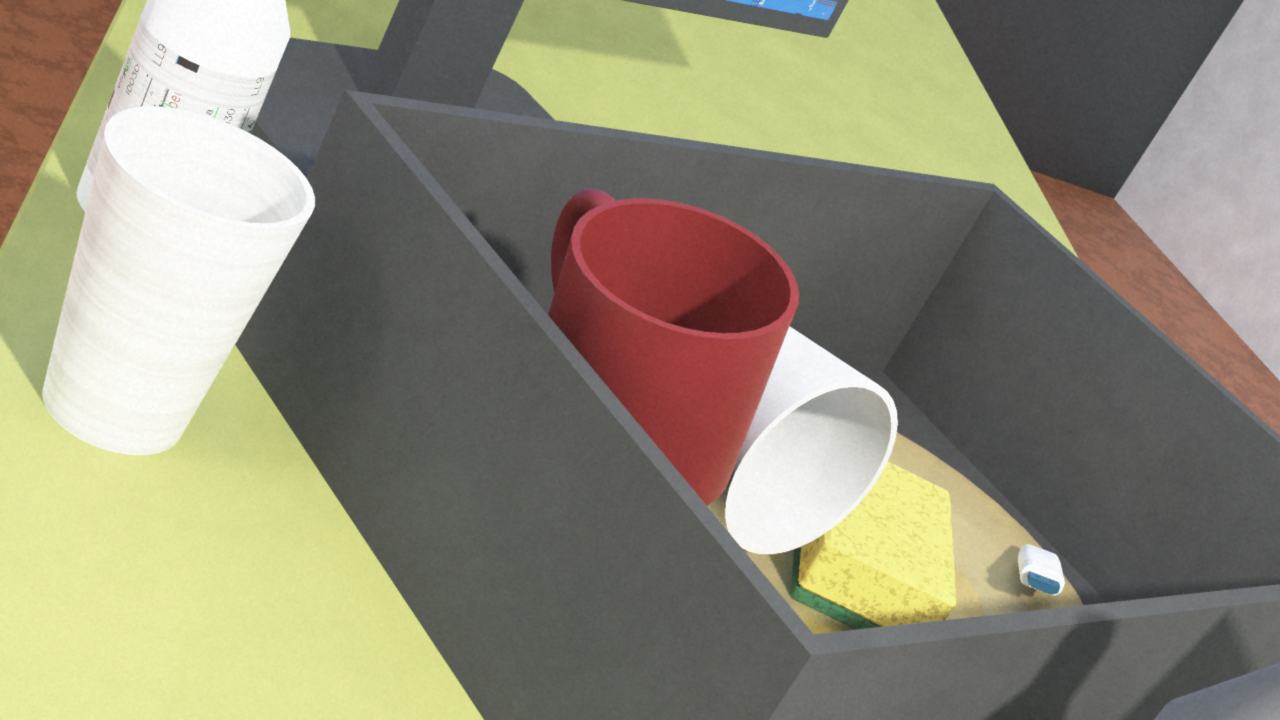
How far is pixel <907, 437> away from the sponge near <883, 557> in cm? Number only.
20.2
Tell me: the cup near <167, 273> or the plug near <1040, 570>, which is nearer the camera?
cup
How far does the camera sit from the sponge near <883, 557> in cm? Number only.
78.4
Any idea how far pixel <1195, 412> is from the cup near <167, 273> in cm? Number only.
49.2
When you look at this photo, can you tell me which of the two, the mug near <684, 288> or pixel <907, 437>, is positioned farther away from the camera that took it?
pixel <907, 437>
what is distance of pixel <1194, 575> to the camera
Give it in cm. Number only.
89.3
